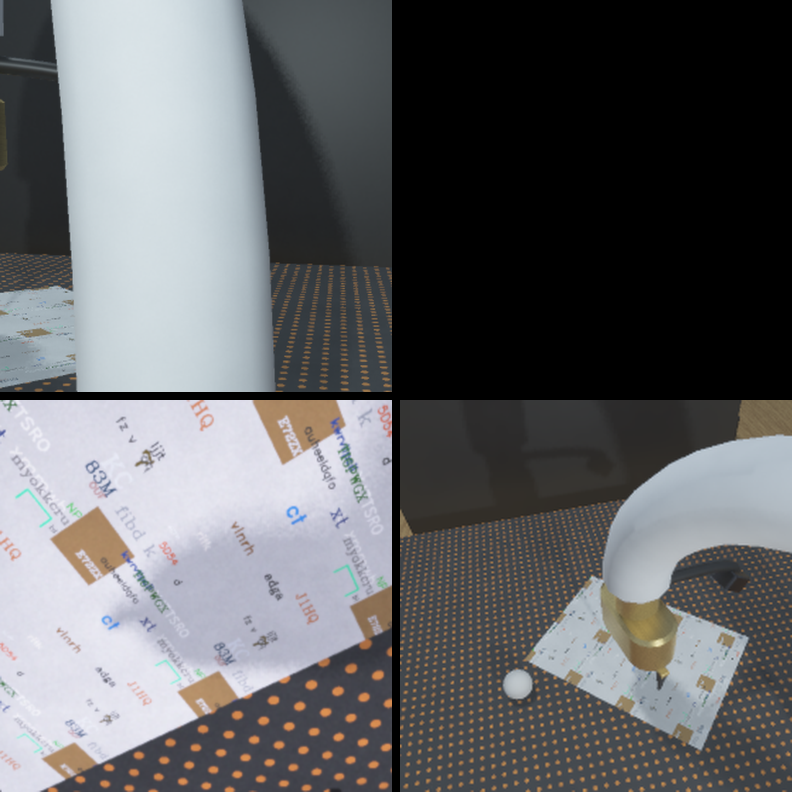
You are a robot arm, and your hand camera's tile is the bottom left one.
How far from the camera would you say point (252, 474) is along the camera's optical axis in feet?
0.57

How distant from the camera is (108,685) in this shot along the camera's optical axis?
8.54 inches

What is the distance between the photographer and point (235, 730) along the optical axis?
230 millimetres

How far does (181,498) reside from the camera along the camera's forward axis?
177mm

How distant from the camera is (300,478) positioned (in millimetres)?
173

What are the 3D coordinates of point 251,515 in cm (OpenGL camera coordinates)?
(2.1, 3.0, -18.0)

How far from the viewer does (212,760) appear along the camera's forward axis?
0.24 m

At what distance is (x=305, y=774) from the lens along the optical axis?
0.24 metres

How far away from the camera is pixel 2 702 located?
0.22 metres

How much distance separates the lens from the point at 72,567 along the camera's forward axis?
0.19 m
